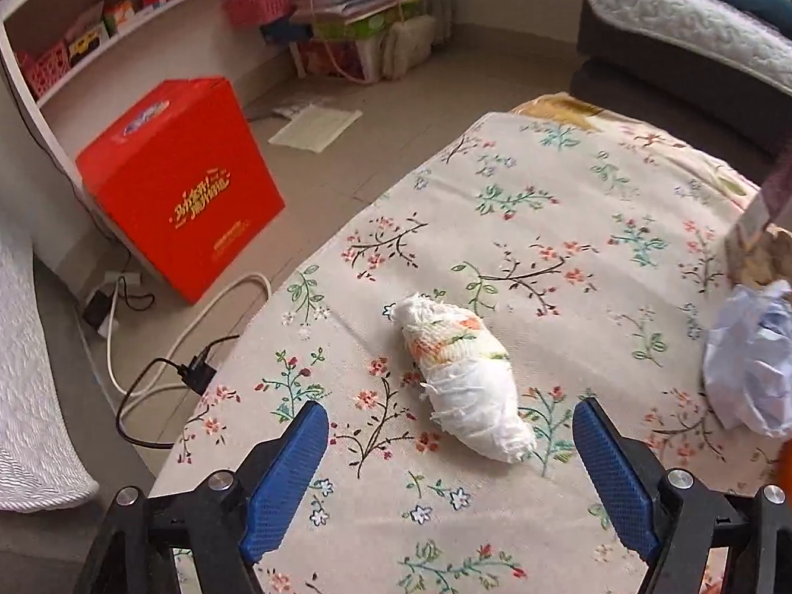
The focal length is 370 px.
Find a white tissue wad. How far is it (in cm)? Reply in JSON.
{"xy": [464, 375], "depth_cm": 14.3}
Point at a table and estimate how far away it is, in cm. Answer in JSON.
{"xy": [577, 203], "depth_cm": 21.9}
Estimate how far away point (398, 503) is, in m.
0.142
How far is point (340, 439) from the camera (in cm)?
15.8
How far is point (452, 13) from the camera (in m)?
0.867
